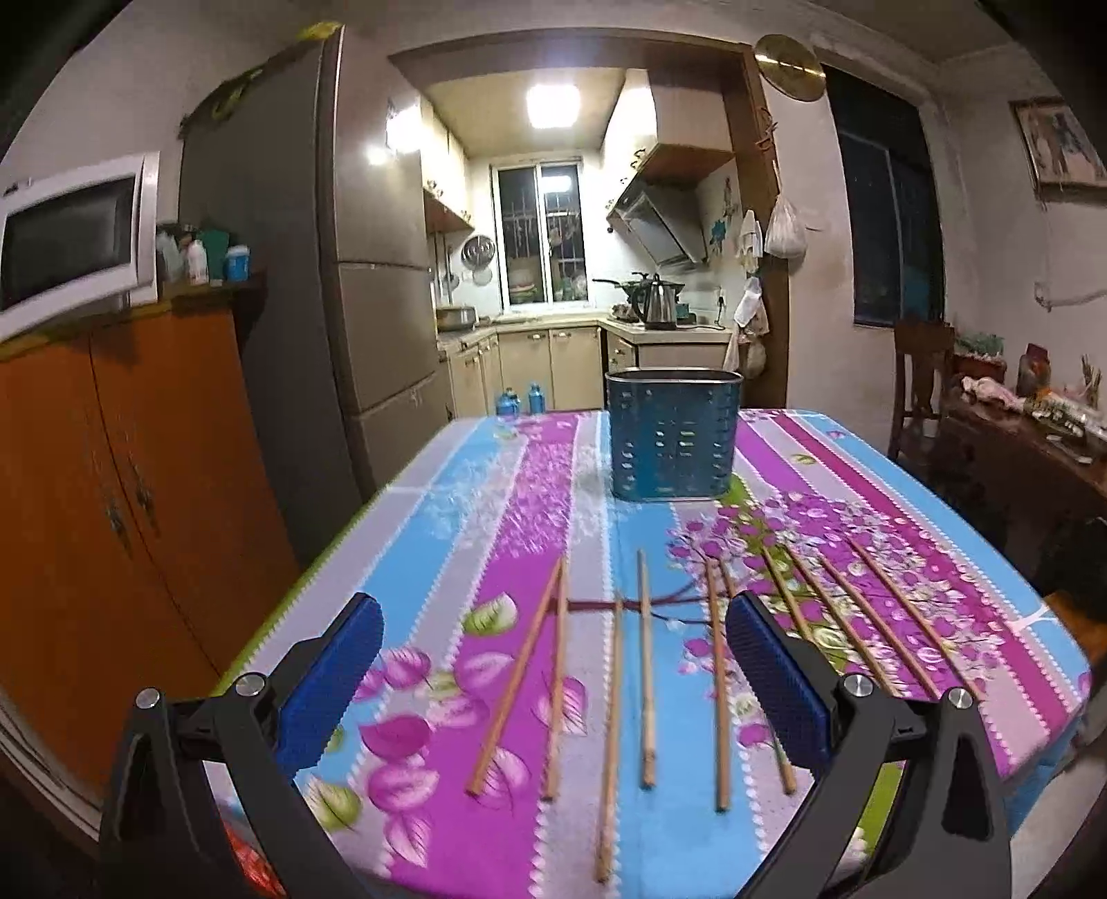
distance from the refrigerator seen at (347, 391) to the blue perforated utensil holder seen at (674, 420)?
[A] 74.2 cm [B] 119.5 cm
[A]

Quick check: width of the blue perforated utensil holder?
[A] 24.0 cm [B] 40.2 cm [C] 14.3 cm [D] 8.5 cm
[C]

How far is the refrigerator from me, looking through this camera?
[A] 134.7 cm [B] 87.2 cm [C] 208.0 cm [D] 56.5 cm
[B]

